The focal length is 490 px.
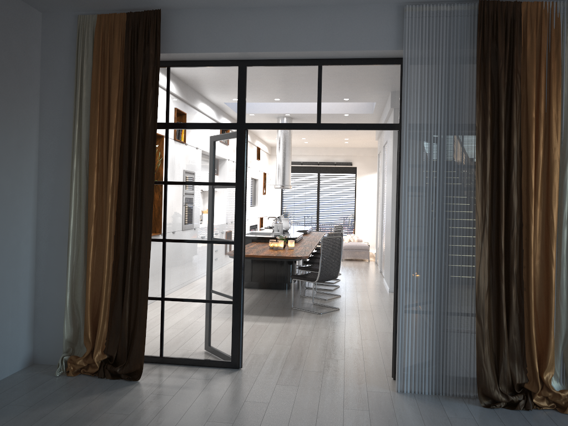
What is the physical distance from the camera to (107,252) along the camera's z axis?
408cm

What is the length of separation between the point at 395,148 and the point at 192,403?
5.81 m

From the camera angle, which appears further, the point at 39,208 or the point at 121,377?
the point at 39,208

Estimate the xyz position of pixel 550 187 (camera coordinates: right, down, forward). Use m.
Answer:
(1.98, -0.10, 3.66)

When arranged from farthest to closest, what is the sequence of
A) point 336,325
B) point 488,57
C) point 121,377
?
point 336,325 → point 121,377 → point 488,57

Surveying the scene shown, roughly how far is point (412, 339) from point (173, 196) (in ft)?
7.71

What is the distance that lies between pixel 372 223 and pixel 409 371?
12835 mm

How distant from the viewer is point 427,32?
3.86m

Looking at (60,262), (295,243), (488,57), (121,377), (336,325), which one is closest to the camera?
(488,57)

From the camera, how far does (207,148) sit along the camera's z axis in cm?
435

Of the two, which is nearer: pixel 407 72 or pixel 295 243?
pixel 407 72

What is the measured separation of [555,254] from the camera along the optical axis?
3632mm

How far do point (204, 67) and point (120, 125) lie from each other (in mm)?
887

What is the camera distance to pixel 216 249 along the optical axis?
433 cm

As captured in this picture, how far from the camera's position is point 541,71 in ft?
12.2

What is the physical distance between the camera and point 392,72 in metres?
4.15

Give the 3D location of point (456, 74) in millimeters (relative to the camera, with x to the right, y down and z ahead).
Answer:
(1344, -984, 3838)

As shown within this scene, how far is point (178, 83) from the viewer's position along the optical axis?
4383mm

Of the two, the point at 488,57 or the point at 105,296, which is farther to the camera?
the point at 105,296

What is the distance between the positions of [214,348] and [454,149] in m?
2.62

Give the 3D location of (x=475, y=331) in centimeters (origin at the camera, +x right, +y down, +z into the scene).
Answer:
(148, 102, 380)

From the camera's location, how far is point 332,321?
20.0 feet

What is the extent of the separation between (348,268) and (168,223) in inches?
287
